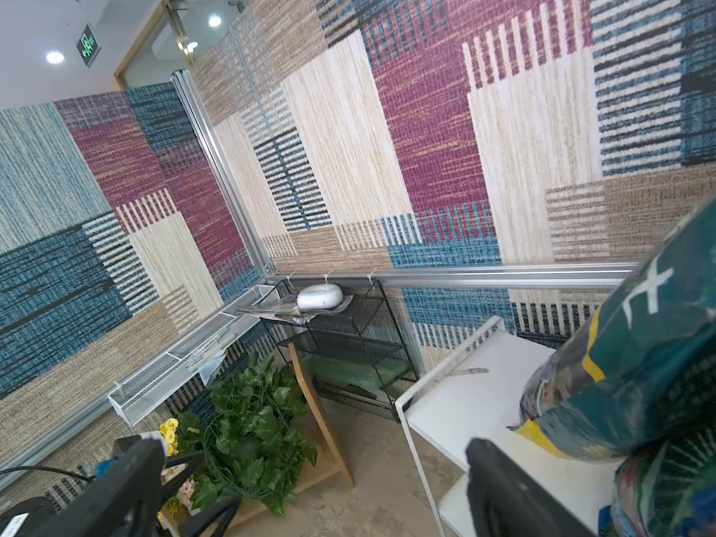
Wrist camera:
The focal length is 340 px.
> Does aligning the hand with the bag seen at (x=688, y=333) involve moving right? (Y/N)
Y
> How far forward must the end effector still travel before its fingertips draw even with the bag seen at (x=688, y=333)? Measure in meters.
0.054 meters
